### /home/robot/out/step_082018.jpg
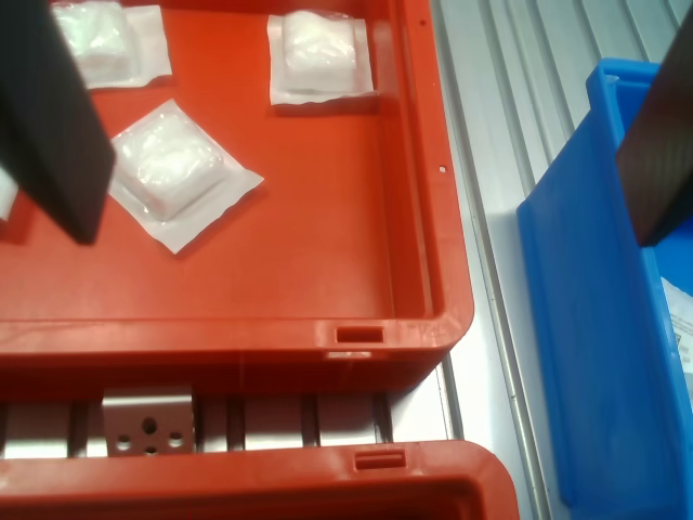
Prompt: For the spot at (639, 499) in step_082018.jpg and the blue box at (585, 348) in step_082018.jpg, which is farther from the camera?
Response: The blue box at (585, 348) in step_082018.jpg.

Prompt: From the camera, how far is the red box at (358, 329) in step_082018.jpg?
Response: 301mm.

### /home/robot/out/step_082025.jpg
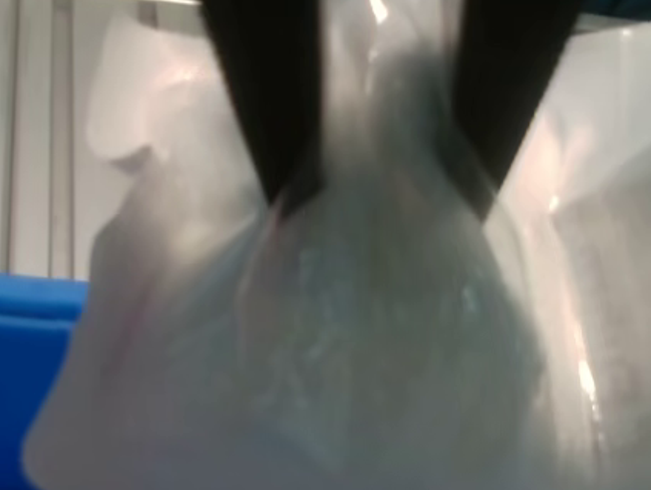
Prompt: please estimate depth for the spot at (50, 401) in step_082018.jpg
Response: 341mm.

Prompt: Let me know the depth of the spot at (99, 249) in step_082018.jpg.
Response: 382mm.

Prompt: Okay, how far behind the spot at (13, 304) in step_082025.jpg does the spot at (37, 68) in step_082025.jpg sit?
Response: 206mm.

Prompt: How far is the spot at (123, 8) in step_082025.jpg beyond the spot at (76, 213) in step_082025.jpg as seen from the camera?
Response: 72mm.

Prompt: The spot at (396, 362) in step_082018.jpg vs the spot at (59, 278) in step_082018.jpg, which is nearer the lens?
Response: The spot at (396, 362) in step_082018.jpg.

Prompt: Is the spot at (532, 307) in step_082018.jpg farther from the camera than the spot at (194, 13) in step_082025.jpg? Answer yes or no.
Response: No.

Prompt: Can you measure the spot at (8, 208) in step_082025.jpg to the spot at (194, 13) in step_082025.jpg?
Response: 151mm.

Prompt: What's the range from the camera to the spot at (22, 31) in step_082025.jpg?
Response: 442mm.

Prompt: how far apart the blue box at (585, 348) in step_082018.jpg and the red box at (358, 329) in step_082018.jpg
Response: 126mm.

